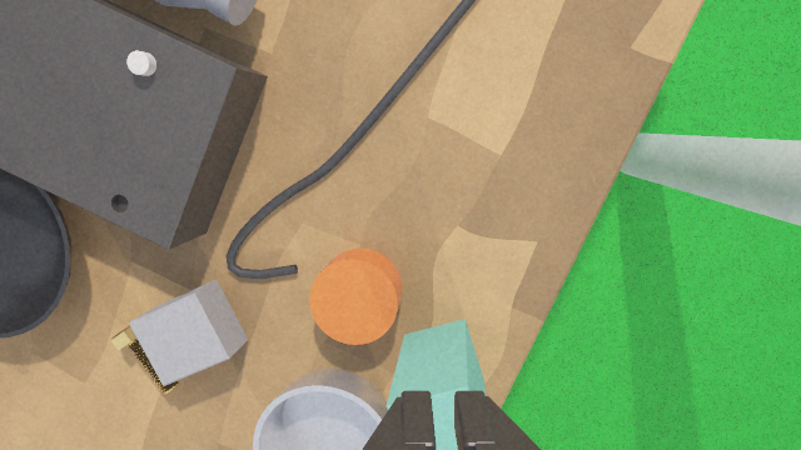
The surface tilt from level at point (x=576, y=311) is 0°.
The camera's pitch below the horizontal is 78°.
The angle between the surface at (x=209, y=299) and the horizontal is 90°.
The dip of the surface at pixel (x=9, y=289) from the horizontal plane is 24°.
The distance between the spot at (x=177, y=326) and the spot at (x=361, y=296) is 11 cm.
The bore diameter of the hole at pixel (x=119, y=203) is 1 cm.
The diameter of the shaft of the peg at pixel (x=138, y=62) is 1 cm.
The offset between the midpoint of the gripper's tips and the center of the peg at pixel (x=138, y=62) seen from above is 18 cm.
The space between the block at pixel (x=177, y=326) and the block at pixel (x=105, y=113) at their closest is 3 cm.
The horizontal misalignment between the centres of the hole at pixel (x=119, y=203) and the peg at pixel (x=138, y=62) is 7 cm.
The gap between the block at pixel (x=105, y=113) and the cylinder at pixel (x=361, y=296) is 8 cm.
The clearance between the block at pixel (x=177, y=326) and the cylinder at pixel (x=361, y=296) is 6 cm.
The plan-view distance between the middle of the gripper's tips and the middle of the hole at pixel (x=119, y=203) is 18 cm.
